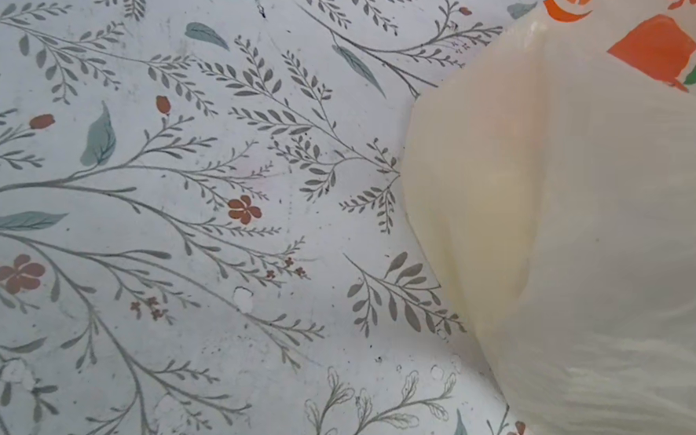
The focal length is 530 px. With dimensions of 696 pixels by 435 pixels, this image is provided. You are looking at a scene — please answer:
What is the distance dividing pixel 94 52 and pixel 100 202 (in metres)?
0.076

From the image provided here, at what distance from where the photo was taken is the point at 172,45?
11.57 inches

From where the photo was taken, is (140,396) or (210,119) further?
(210,119)

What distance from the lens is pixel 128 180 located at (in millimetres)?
257

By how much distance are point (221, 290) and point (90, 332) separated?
0.051 metres

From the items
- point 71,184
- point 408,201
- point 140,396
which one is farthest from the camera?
point 408,201

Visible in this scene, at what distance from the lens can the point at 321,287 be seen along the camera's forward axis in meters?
0.250

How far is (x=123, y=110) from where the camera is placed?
0.272 m

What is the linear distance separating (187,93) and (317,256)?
0.100 metres

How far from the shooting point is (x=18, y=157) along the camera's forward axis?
0.830 ft

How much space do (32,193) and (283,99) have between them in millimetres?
118

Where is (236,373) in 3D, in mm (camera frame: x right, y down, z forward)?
(-45, 62, 226)

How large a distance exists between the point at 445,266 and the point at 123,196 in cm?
14.7

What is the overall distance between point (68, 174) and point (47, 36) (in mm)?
71

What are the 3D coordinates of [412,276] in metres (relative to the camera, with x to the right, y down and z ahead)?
(0.033, 0.029, 0.261)

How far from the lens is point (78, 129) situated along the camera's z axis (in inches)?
10.39

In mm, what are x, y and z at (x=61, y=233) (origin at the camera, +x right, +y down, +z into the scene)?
(-115, 8, 241)

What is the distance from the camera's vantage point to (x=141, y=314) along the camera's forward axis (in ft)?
0.759

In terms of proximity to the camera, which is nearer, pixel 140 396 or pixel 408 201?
pixel 140 396

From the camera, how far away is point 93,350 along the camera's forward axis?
222 millimetres

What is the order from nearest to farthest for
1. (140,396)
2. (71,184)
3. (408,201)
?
1. (140,396)
2. (71,184)
3. (408,201)

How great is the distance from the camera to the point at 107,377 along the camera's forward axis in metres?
0.219
